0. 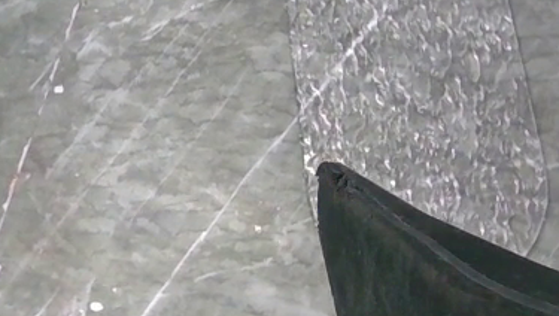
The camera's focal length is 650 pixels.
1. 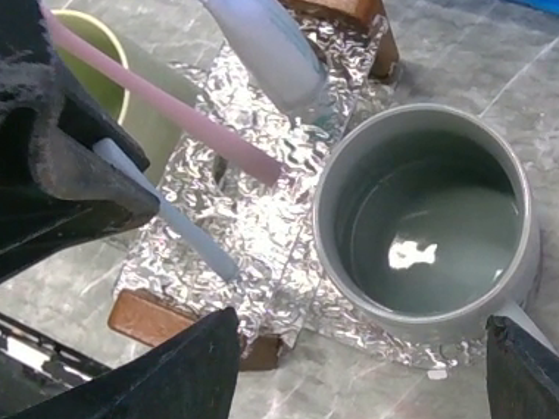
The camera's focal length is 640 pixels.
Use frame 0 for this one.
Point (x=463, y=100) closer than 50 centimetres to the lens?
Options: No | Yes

Yes

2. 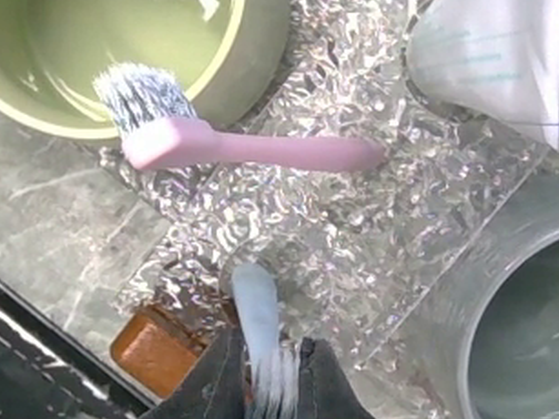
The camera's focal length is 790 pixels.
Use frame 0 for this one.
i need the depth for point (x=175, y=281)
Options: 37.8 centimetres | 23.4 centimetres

37.8 centimetres

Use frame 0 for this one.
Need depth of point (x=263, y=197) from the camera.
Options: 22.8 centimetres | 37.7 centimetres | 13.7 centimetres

37.7 centimetres

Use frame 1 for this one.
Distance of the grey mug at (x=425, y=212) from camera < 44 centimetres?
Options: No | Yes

Yes

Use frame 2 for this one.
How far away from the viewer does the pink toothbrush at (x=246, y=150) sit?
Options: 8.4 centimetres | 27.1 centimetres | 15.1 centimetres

15.1 centimetres

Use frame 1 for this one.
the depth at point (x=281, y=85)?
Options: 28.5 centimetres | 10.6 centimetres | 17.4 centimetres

28.5 centimetres

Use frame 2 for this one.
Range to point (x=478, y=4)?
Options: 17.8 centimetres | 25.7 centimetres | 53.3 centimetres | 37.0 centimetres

17.8 centimetres

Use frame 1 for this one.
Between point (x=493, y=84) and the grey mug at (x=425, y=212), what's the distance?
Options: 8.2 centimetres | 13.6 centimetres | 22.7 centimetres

8.2 centimetres

